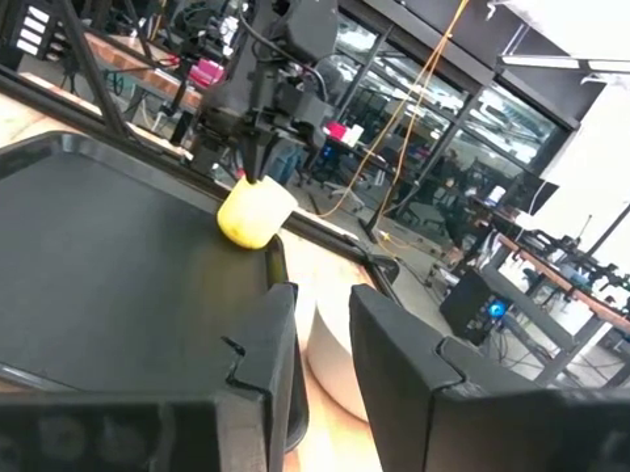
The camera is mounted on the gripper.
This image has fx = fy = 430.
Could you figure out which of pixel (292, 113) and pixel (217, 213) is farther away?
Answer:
Pixel (217, 213).
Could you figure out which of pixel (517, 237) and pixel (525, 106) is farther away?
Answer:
Pixel (525, 106).
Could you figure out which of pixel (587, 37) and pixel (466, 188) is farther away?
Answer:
Pixel (466, 188).
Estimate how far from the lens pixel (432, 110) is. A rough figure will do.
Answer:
15 feet.
